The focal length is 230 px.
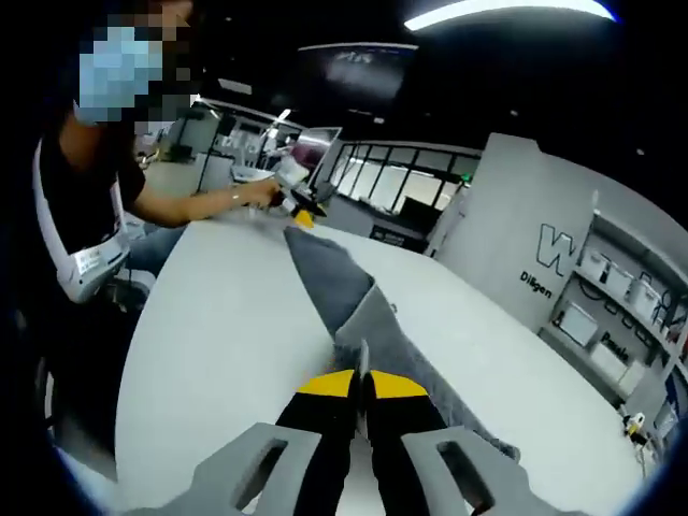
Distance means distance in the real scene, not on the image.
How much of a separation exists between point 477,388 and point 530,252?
2.57 metres

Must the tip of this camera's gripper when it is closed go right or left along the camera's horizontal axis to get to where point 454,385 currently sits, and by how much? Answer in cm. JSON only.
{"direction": "right", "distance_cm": 13.9}

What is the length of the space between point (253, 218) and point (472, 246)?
269.0 centimetres

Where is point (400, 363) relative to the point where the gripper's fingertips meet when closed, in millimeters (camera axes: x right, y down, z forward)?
(48, 74, 157)

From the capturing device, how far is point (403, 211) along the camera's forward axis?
4365mm

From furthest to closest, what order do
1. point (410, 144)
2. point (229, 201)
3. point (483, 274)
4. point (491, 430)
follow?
point (410, 144) → point (483, 274) → point (229, 201) → point (491, 430)

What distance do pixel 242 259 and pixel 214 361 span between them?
255 mm

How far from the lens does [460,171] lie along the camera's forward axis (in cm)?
355.0

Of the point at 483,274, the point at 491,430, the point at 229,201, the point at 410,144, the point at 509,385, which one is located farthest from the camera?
the point at 410,144

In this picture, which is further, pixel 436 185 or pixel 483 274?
pixel 436 185

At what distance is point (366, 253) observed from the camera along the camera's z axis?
2.652 feet

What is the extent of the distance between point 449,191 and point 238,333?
4.20 meters

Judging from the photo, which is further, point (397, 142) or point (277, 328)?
point (397, 142)

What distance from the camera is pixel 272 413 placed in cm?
16.5

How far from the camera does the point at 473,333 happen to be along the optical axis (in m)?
0.51

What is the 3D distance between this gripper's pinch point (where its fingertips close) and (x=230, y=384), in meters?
0.15

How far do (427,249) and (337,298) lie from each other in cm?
256.5

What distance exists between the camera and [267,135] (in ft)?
20.19

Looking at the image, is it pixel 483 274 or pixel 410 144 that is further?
pixel 410 144

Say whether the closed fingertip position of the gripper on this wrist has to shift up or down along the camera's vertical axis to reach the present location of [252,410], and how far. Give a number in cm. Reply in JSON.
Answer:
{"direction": "down", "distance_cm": 7.1}

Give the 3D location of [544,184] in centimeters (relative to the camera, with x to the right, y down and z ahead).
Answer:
(226.6, -101.0, 190.8)

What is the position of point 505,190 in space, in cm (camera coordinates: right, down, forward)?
(188.3, -97.6, 231.1)

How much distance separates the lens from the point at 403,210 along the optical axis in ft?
14.34

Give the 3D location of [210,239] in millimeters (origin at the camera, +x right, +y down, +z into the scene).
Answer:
(-318, -62, 417)

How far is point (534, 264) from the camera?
2019 millimetres

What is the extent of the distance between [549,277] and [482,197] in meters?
1.35

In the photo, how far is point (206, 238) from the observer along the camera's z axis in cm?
41.3
